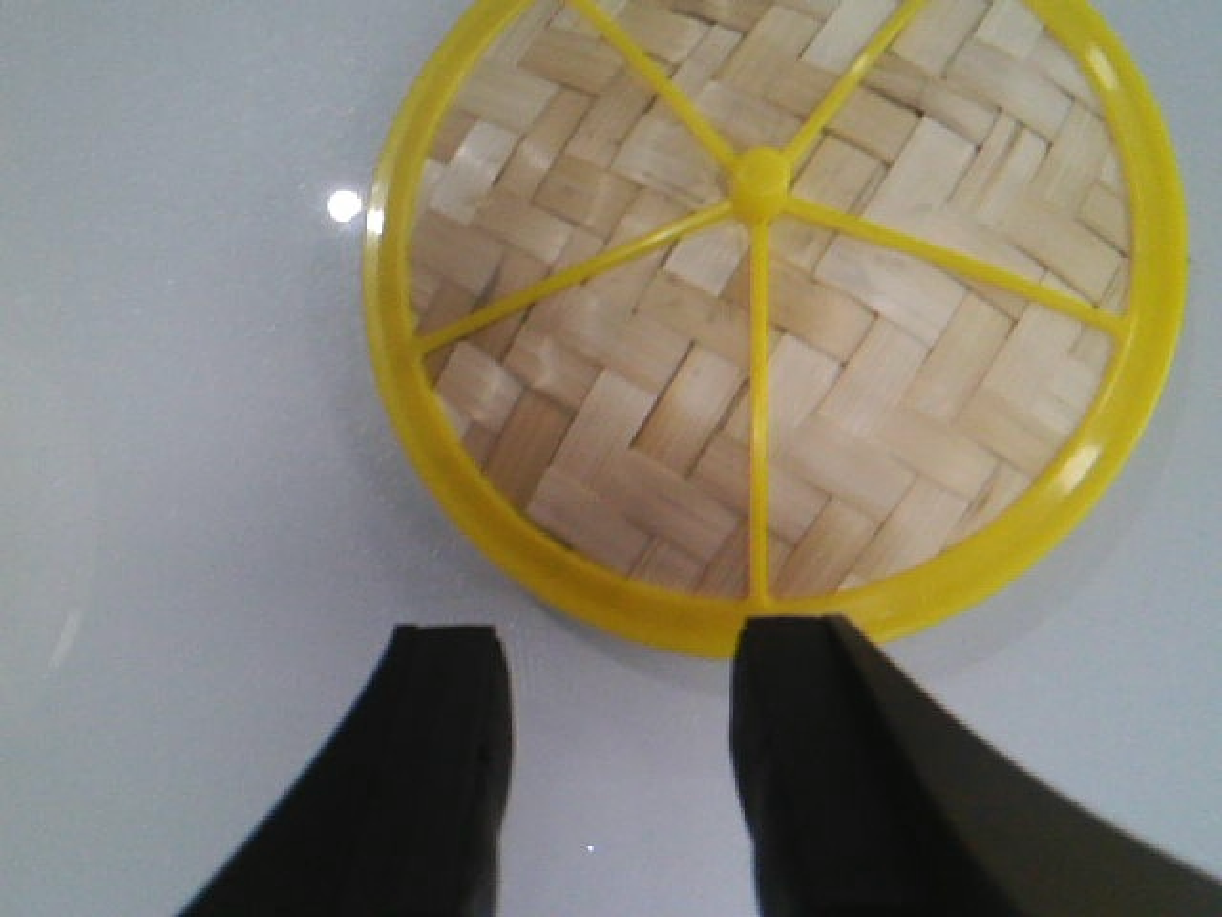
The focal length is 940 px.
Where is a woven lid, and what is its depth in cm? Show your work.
Pixel: (770, 316)
Edges: (371, 326), (1177, 326)
Size in pixels = 1177 - 371 = 806 px
True size ≈ 21.2 cm
Depth = focal length * true size / size in pixels = 940 * 21.2 / 806 = 24.7 cm
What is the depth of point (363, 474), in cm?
27.4
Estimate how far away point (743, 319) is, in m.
0.234
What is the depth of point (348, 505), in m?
0.273
